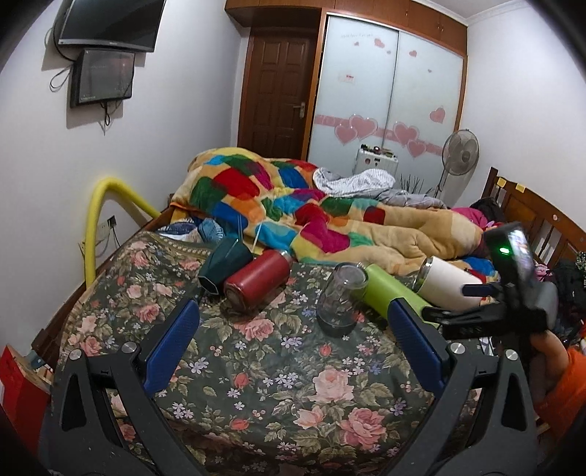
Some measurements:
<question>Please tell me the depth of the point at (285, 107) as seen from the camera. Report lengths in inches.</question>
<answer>95.0</answer>
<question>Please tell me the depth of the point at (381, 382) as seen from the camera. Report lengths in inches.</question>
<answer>9.7</answer>
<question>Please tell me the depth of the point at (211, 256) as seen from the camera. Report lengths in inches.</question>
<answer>13.9</answer>
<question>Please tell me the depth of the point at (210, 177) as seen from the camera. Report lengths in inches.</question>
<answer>30.4</answer>
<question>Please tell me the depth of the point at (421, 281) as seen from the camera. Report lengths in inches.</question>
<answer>14.1</answer>
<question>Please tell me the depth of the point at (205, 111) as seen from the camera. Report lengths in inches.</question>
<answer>72.8</answer>
